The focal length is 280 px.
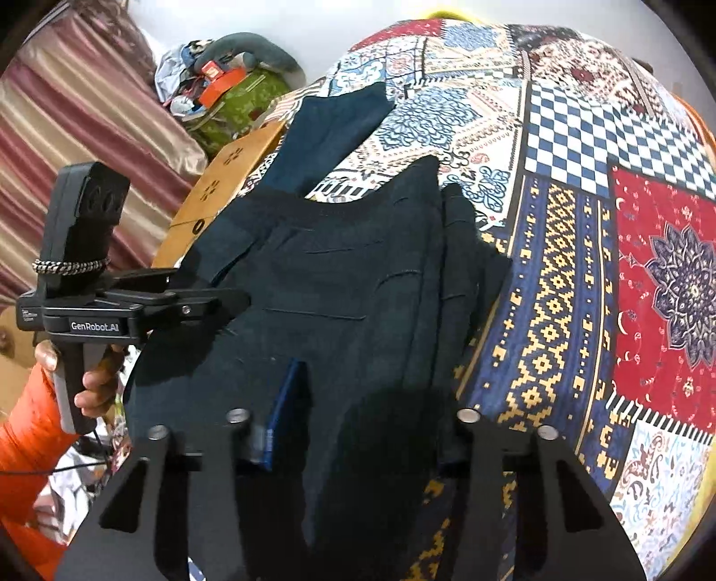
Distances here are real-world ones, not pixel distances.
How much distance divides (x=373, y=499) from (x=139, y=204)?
1722mm

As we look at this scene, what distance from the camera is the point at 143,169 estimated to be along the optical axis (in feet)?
3.737

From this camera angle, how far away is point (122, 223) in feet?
3.619

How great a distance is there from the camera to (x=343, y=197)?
216 mm

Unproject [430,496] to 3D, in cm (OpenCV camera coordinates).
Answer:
(3.6, 8.8, 9.6)

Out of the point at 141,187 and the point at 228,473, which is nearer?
the point at 228,473

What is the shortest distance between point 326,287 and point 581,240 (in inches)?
7.17

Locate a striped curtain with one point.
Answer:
(67, 134)

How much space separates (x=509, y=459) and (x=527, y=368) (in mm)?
68

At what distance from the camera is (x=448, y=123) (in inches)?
8.43

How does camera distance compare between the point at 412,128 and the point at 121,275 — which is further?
the point at 412,128

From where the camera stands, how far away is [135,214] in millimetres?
1158

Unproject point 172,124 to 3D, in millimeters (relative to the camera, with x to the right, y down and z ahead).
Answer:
(-1088, -1071, 1198)

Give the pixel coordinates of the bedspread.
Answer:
(627, 224)

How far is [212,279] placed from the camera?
0.658 ft

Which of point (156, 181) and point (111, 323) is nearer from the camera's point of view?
point (111, 323)

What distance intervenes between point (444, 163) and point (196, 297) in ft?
0.691

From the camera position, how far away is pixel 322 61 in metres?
1.105

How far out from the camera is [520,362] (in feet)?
0.378
